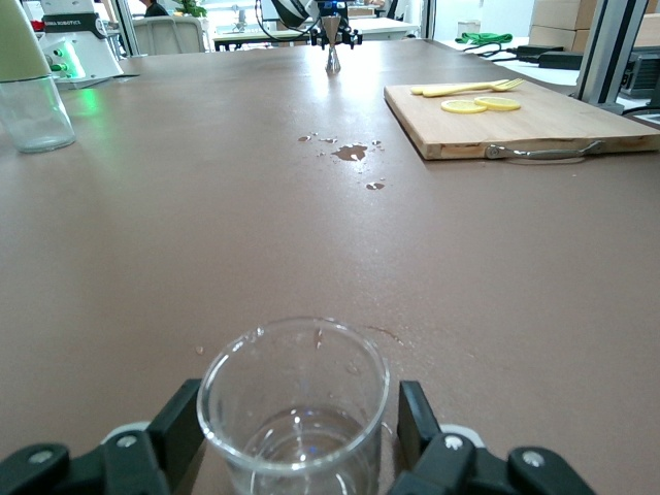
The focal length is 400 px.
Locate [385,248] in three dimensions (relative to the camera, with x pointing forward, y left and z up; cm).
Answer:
(26.4, -3.5, 0.1)

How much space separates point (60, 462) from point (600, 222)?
0.322m

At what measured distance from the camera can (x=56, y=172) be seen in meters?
0.429

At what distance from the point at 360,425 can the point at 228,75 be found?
1.002 m

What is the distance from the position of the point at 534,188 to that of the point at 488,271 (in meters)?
0.141

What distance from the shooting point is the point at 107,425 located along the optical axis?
15.9 cm

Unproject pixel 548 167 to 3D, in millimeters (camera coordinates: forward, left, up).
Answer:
(372, -202, 77)

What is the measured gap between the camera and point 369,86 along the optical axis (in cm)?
76.9

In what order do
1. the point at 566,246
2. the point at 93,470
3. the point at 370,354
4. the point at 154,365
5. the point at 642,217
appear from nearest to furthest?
1. the point at 93,470
2. the point at 370,354
3. the point at 154,365
4. the point at 566,246
5. the point at 642,217

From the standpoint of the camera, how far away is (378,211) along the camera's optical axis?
0.310 meters

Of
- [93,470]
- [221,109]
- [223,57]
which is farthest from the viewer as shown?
[223,57]

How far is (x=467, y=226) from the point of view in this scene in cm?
28.4

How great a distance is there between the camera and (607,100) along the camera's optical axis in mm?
533

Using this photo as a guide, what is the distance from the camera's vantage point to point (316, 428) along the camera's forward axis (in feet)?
0.498

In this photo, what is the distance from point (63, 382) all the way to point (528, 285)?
240mm

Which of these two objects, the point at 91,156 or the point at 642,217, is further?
the point at 91,156

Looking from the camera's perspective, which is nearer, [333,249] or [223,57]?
[333,249]

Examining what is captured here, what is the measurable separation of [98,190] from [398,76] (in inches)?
26.31

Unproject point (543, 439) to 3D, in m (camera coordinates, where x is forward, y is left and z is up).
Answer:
(0.145, -0.077, -0.070)

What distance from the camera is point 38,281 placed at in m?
0.251

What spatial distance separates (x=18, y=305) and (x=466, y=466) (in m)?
0.255

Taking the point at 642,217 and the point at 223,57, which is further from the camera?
the point at 223,57

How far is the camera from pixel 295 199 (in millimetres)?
337
